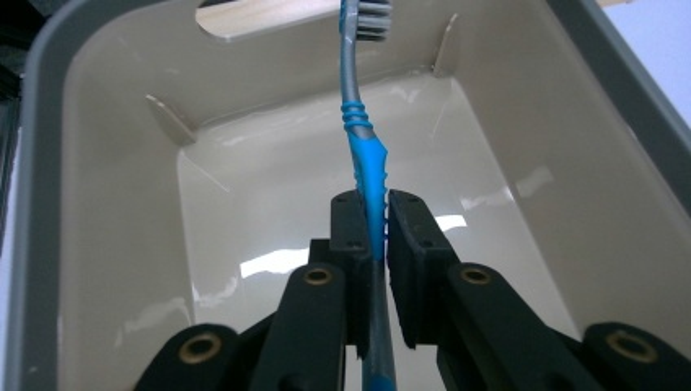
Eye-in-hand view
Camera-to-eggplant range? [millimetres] no eggplant in view
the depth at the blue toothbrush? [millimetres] 91 millimetres
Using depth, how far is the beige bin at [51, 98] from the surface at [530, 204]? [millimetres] 205 millimetres
